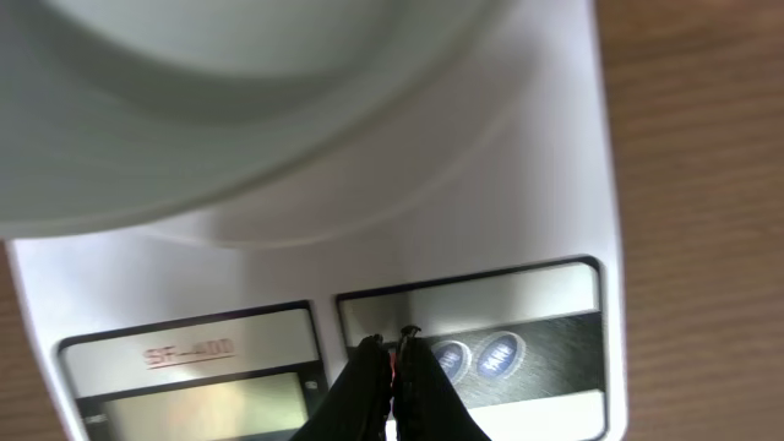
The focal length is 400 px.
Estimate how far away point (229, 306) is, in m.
0.10
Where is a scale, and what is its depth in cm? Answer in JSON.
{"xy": [194, 336], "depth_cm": 10.1}
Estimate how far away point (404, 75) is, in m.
0.08
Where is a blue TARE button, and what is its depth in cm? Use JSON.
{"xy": [499, 360], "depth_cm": 10.5}
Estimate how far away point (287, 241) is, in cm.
9.3
